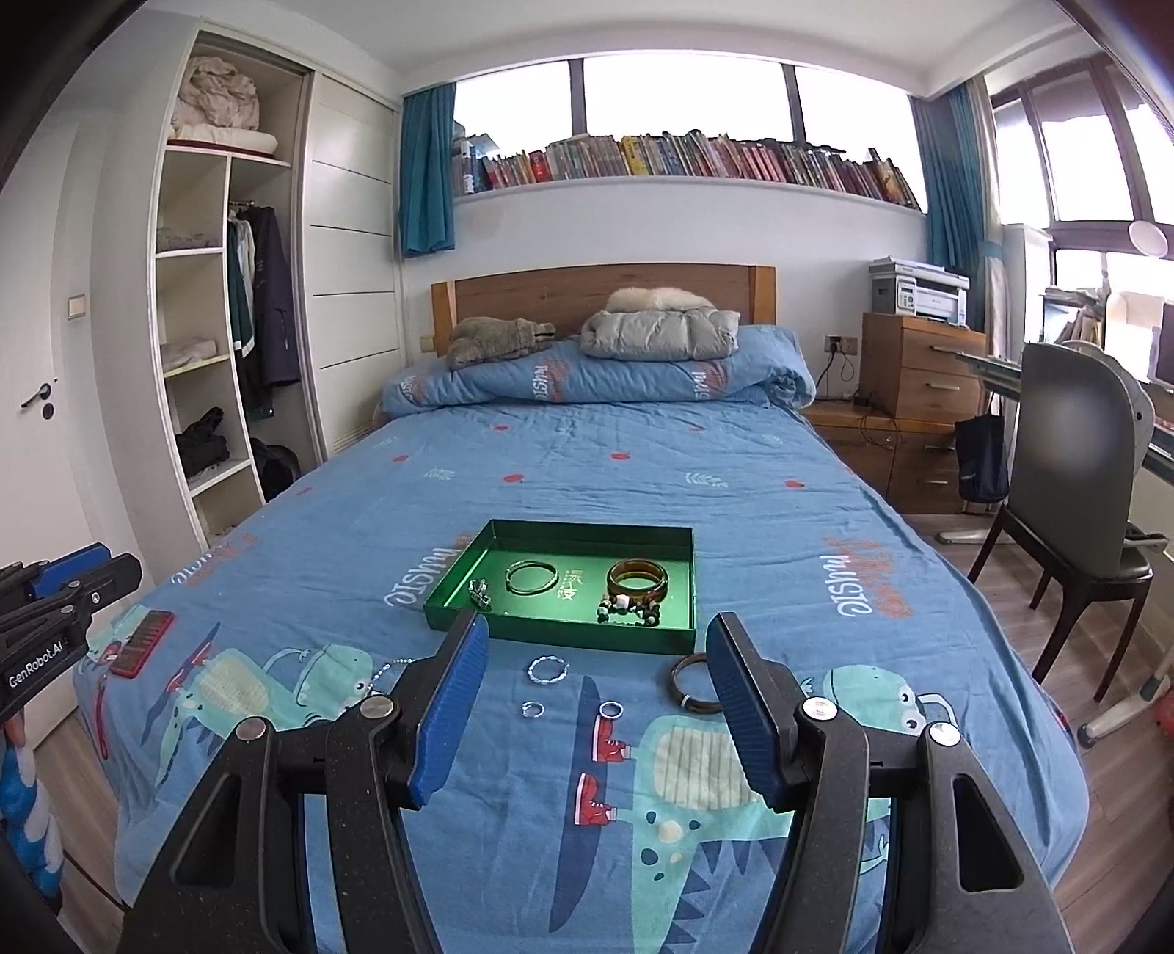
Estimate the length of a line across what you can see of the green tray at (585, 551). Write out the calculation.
Actual size ≈ 31.2 cm
Opposite edges: (440, 580), (693, 592)
Size in the image = √((693 - 440)² + (592 - 580)²) = 253 px
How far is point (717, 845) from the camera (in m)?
0.251
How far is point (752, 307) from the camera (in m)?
1.744
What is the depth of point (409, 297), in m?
1.968
